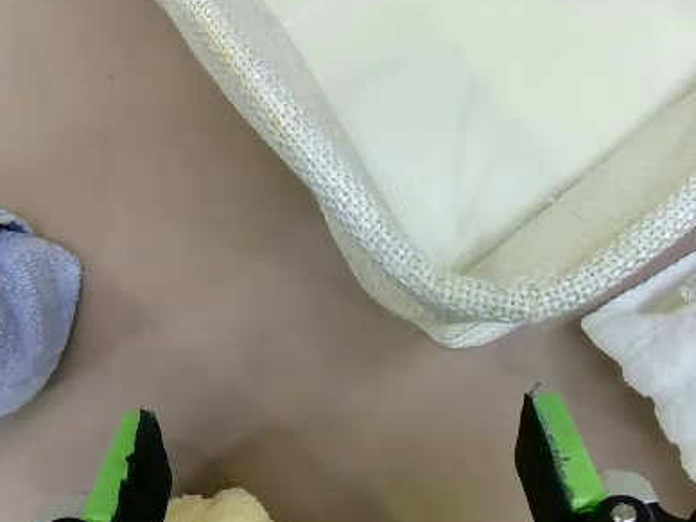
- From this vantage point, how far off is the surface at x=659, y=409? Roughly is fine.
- About 19 centimetres
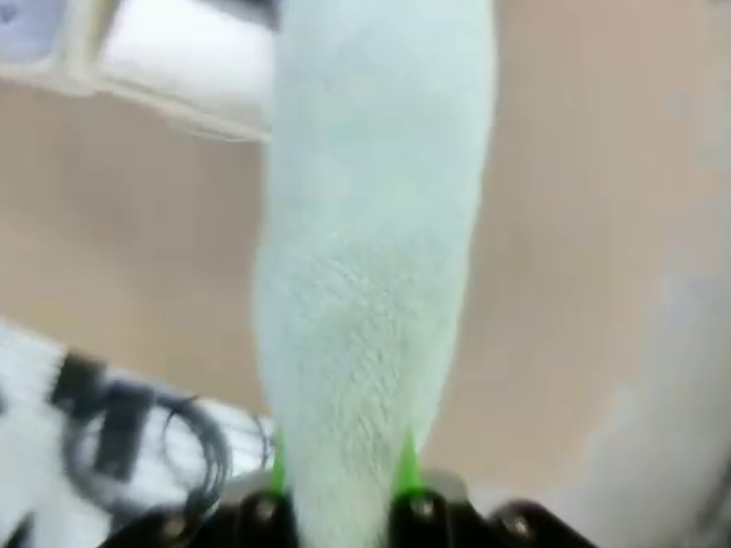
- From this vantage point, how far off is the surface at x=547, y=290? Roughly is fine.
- About 59 centimetres
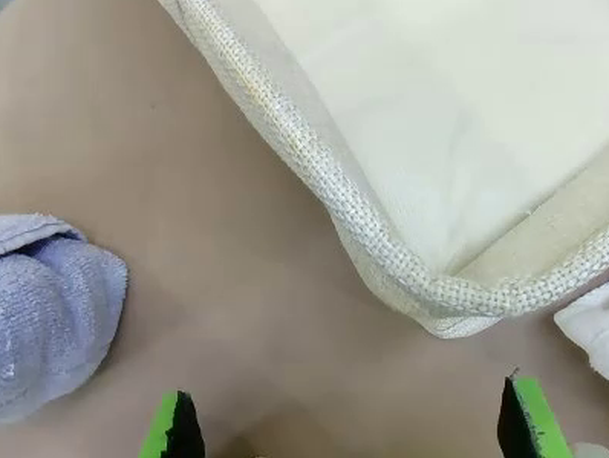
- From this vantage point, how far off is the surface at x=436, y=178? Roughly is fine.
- About 24 centimetres
